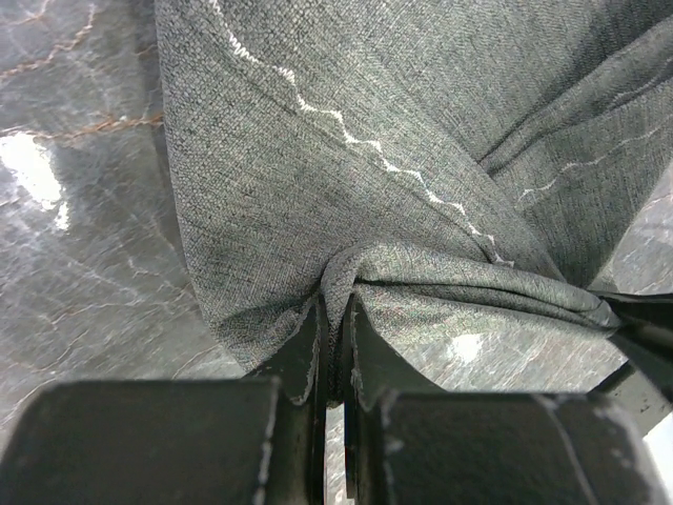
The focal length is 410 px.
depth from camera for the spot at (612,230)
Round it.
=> It's roughly 20 cm from the lens.
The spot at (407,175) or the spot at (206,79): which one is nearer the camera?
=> The spot at (206,79) is closest.
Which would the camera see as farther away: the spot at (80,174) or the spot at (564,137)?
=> That would be the spot at (564,137).
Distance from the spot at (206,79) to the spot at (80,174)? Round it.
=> Roughly 4 cm.
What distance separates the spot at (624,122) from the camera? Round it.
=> It's 18 cm away.
